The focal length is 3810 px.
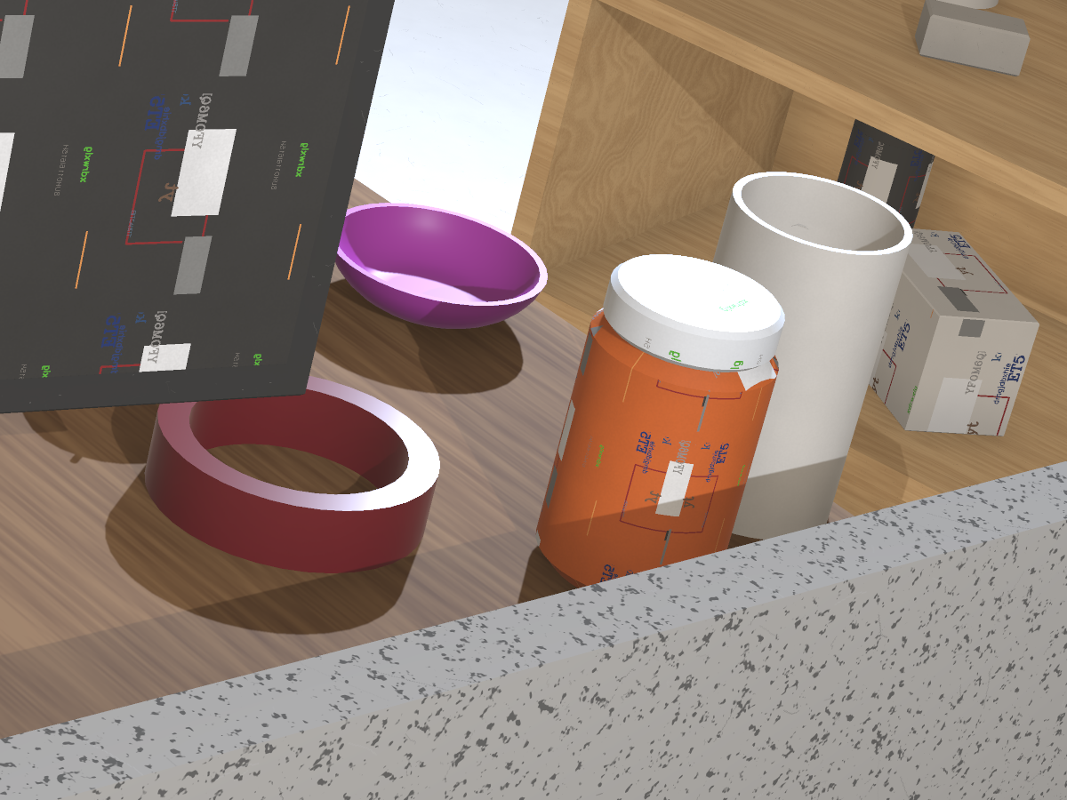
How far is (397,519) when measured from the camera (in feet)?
4.16

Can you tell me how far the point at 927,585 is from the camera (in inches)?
33.10

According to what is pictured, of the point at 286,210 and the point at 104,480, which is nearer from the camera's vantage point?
the point at 286,210

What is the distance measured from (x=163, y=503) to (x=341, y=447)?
0.08 m

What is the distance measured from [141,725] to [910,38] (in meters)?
1.61

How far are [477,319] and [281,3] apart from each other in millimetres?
387

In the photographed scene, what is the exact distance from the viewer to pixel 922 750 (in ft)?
2.87

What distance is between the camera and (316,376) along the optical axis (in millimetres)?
1390

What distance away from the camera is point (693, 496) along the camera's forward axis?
4.155 ft

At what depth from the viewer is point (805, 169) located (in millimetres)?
2540

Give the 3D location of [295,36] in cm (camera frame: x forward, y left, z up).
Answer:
(106.5, 6.6, 10.2)

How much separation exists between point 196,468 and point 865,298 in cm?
24.2

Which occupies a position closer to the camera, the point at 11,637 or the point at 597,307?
the point at 11,637

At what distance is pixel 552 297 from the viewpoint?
2313 millimetres

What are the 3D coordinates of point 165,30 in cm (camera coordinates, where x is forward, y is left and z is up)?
(104.1, 10.1, 10.1)

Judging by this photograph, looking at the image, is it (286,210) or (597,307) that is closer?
(286,210)

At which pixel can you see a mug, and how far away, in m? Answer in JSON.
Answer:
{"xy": [824, 335], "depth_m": 1.321}

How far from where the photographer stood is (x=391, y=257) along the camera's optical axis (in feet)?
4.87
